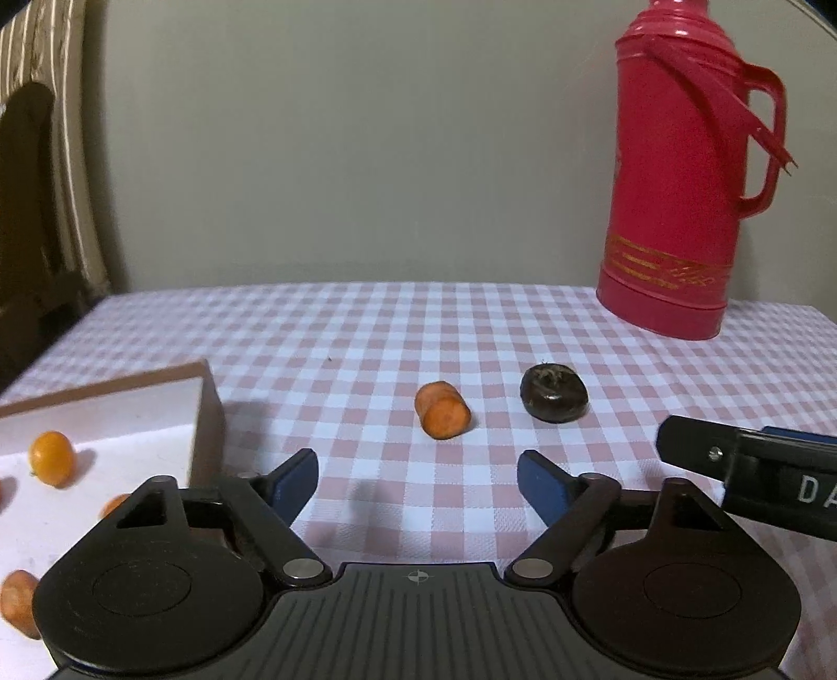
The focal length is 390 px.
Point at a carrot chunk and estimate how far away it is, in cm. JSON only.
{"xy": [442, 417], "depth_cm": 21.5}
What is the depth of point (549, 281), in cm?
45.6
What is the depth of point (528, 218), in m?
0.420
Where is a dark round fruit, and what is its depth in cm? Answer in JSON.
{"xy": [555, 400], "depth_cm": 22.1}
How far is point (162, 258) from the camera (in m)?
0.483
